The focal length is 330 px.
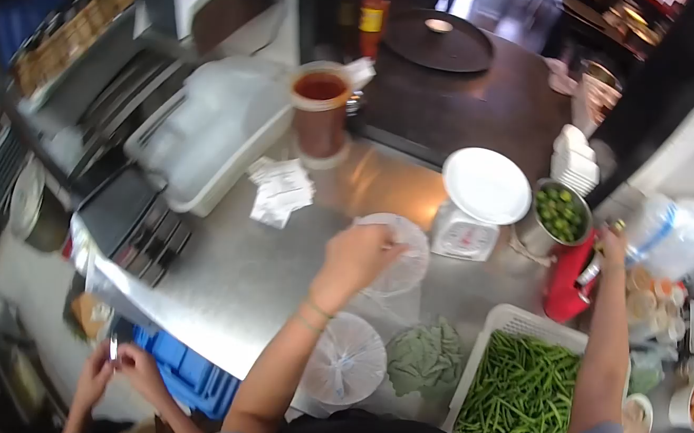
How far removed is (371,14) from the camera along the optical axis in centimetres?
71.6

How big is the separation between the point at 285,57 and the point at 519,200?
58.0 centimetres

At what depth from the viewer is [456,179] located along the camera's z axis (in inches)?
20.74

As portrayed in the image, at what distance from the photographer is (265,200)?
670 millimetres

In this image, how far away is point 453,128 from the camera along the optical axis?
2.498ft

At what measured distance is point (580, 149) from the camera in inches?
24.45

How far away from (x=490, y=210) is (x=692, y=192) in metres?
0.48

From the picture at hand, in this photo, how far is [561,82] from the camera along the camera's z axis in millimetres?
884

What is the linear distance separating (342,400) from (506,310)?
31.2cm

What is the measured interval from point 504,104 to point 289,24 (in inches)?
24.39

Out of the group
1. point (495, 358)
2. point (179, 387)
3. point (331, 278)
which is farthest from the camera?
point (179, 387)

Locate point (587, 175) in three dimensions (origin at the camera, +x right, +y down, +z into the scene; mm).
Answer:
(521, -86, 562)

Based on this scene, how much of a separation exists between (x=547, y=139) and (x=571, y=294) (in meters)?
0.44

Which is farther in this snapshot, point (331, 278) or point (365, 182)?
point (365, 182)

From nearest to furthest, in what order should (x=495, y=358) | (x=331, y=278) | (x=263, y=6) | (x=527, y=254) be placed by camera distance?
(x=331, y=278)
(x=495, y=358)
(x=263, y=6)
(x=527, y=254)

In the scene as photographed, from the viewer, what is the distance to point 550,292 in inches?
22.88

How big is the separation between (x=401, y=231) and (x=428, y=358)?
233mm

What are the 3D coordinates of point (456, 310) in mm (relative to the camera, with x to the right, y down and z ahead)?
(218, 199, 625)

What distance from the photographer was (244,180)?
0.69 metres

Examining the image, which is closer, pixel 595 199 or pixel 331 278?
pixel 331 278

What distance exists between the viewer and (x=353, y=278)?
0.35m

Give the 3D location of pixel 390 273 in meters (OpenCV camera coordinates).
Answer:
(0.069, 0.094, 0.525)
